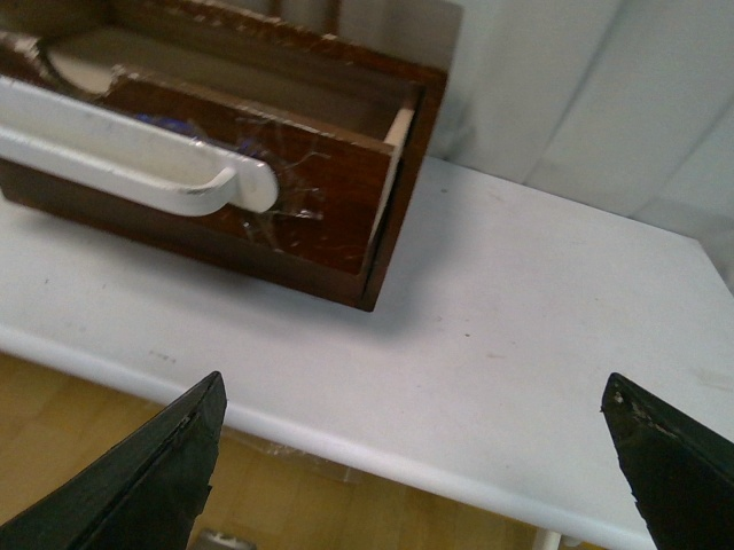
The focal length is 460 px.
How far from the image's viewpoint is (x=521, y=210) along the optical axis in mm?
590

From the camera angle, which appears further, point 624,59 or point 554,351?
point 624,59

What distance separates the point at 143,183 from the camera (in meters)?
0.20

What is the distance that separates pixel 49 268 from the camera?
35.8 centimetres

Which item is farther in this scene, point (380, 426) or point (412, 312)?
point (412, 312)

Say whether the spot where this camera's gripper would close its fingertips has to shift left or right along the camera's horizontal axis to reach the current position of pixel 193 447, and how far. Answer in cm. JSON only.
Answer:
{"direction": "left", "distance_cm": 4.0}

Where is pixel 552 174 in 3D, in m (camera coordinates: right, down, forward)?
(0.250, -0.143, 0.615)

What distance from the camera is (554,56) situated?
51.3 centimetres

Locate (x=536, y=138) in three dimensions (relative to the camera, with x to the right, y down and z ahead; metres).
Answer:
(0.217, -0.183, 0.583)

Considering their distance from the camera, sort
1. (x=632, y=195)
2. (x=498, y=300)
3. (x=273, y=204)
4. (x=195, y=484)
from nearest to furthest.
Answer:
(x=195, y=484) → (x=273, y=204) → (x=498, y=300) → (x=632, y=195)

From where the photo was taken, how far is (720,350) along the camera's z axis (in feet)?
1.55

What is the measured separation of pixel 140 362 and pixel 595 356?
15.20 inches

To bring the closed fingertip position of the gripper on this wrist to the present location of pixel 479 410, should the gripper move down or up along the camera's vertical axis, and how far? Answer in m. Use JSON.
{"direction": "down", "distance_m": 0.078}

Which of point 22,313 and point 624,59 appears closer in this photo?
point 22,313

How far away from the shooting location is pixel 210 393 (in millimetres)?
91

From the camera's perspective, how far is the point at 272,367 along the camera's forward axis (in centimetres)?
33.6

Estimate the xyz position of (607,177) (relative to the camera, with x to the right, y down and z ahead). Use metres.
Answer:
(0.317, -0.137, 0.599)

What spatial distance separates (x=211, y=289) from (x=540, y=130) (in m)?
0.45

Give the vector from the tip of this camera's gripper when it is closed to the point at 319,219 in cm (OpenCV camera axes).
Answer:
(-3.2, -5.4, 13.4)

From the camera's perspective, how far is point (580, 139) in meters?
0.57

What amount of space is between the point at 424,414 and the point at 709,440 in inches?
10.64

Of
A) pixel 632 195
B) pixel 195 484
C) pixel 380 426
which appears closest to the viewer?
pixel 195 484

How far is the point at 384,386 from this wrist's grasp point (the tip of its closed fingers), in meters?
0.25

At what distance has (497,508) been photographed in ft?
0.99

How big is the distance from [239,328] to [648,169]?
540 mm

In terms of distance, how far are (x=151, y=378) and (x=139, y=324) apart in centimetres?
5.0

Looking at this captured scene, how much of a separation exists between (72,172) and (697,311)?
60.4 centimetres
